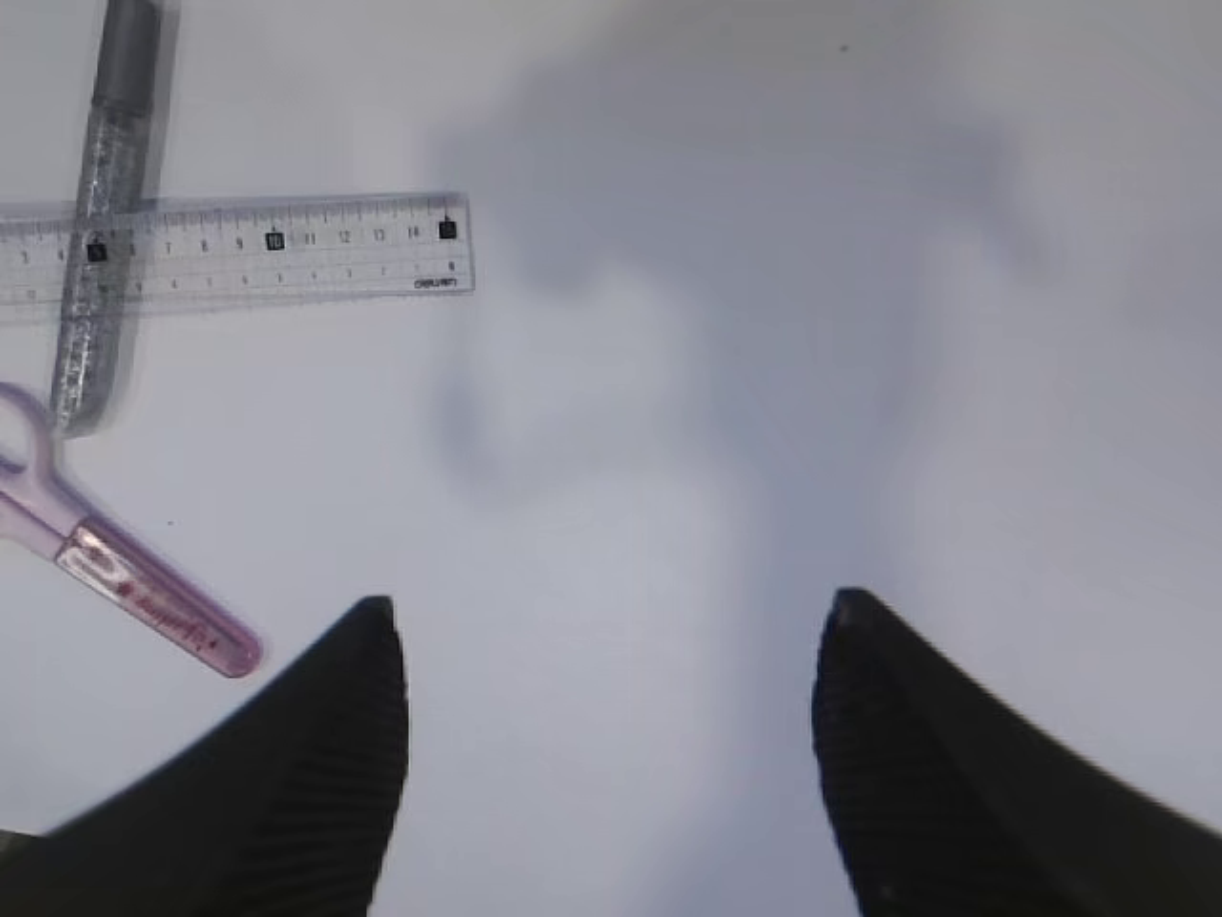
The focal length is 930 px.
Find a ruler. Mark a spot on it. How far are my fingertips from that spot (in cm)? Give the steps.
Where the fingertips would meet: at (606, 619), depth ≈ 12.1 cm
Ruler: at (205, 256), depth ≈ 28.3 cm
Forward = object depth - fingertip depth = 28.3 - 12.1 = 16.2 cm
Right of the fingertips ≈ -12.2 cm
Down from the fingertips ≈ -7.5 cm
Straight-line distance = sqrt(forward^2 + right^2 + down^2) = sqrt(16.2^2 + (-12.2)^2 + (-7.5)^2) = 21.6 cm
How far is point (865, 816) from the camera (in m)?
0.102
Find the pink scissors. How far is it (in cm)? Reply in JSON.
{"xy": [44, 516], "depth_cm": 29.7}
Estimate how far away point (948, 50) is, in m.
0.269
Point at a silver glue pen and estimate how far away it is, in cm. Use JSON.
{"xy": [117, 138], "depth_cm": 27.3}
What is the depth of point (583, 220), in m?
0.281
